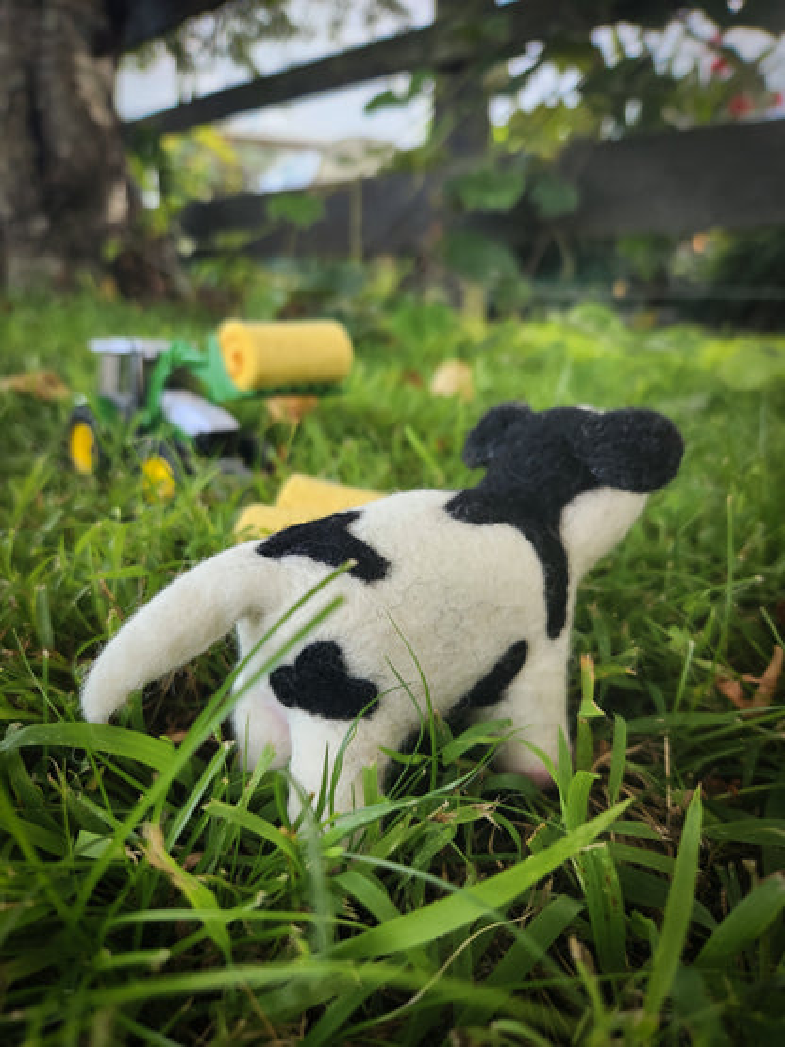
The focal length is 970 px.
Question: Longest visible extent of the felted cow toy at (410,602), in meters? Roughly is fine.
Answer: roughly 0.16 meters

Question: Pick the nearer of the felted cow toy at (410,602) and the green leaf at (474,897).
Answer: the green leaf

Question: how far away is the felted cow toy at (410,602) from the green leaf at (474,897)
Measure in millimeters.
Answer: roughly 69 millimeters

